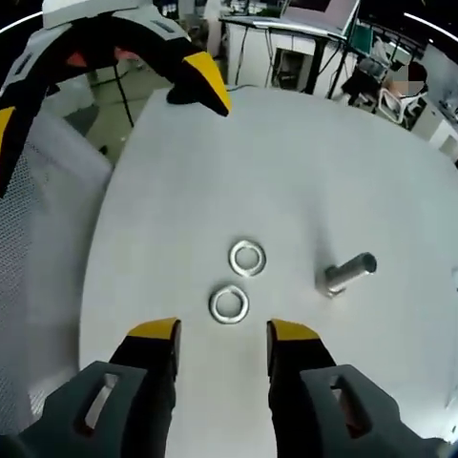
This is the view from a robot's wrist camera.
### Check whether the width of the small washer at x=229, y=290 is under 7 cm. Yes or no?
Yes.

